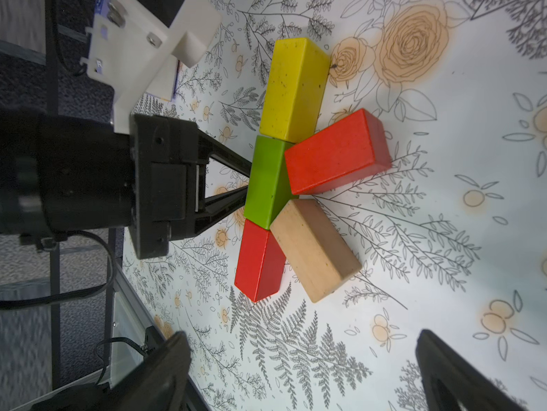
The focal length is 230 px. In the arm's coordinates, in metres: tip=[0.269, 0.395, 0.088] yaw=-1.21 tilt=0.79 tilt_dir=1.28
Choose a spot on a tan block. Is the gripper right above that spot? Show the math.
Tan block: pixel (325, 264)
Where the gripper would land: (373, 290)
Error right in the image ≈ -0.019 m
Error up in the image ≈ 0.019 m
Image right, in the arm's axes = (cos(yaw), sin(yaw)) = (cos(-1.21), sin(-1.21)) = (0.353, -0.936)
Image up, in the arm's axes = (-sin(yaw), cos(yaw)) = (0.936, 0.353)
Move = error right × image right + error up × image up = -0.019 × (0.353, -0.936) + 0.019 × (0.936, 0.353) = (0.011, 0.024) m
Target = tip + move = (0.269, 0.395) + (0.011, 0.024) = (0.280, 0.419) m
Distance to move = √(0.011² + 0.024²) = 0.026 m
Lined up (within 0.02 m)? 0.026 ≥ 0.02, so no
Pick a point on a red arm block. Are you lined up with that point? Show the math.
Red arm block: pixel (260, 265)
Where the gripper would land: (373, 290)
Error right in the image ≈ -0.077 m
Error up in the image ≈ 0.009 m
Image right, in the arm's axes = (cos(yaw), sin(yaw)) = (cos(-1.21), sin(-1.21)) = (0.353, -0.936)
Image up, in the arm's axes = (-sin(yaw), cos(yaw)) = (0.936, 0.353)
Move = error right × image right + error up × image up = -0.077 × (0.353, -0.936) + 0.009 × (0.936, 0.353) = (-0.019, 0.075) m
Target = tip + move = (0.269, 0.395) + (-0.019, 0.075) = (0.250, 0.470) m
Distance to move = √((-0.019)² + 0.075²) = 0.077 m
Lined up (within 0.02 m)? 0.077 ≥ 0.02, so no
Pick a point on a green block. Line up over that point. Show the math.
Green block: pixel (270, 193)
Where the gripper would land: (373, 290)
Error right in the image ≈ -0.065 m
Error up in the image ≈ 0.061 m
Image right, in the arm's axes = (cos(yaw), sin(yaw)) = (cos(-1.21), sin(-1.21)) = (0.353, -0.936)
Image up, in the arm's axes = (-sin(yaw), cos(yaw)) = (0.936, 0.353)
Move = error right × image right + error up × image up = -0.065 × (0.353, -0.936) + 0.061 × (0.936, 0.353) = (0.034, 0.082) m
Target = tip + move = (0.269, 0.395) + (0.034, 0.082) = (0.303, 0.477) m
Distance to move = √(0.034² + 0.082²) = 0.089 m
Lined up before the move (within 0.02 m)? 0.089 ≥ 0.02, so no
